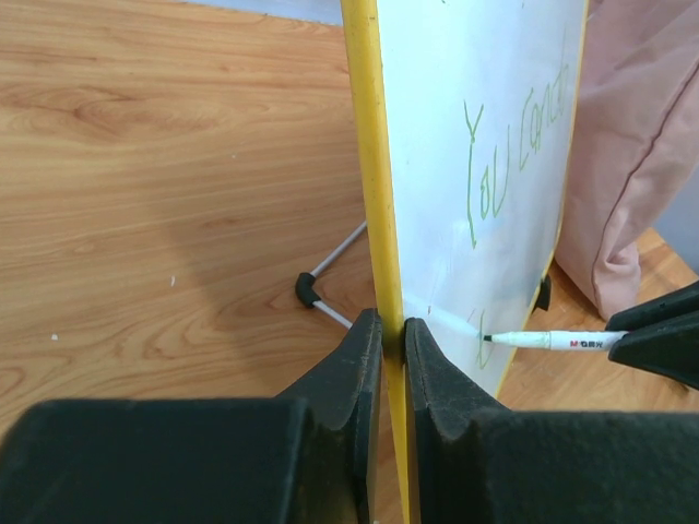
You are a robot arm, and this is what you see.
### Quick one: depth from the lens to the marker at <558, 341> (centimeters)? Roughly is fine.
~23 centimeters

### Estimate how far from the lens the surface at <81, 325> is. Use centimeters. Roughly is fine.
~25 centimeters

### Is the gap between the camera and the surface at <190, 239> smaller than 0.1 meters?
no

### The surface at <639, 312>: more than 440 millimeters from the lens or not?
no

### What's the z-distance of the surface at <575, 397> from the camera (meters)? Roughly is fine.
~0.37 meters

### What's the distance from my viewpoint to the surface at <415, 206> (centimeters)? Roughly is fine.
~13 centimeters

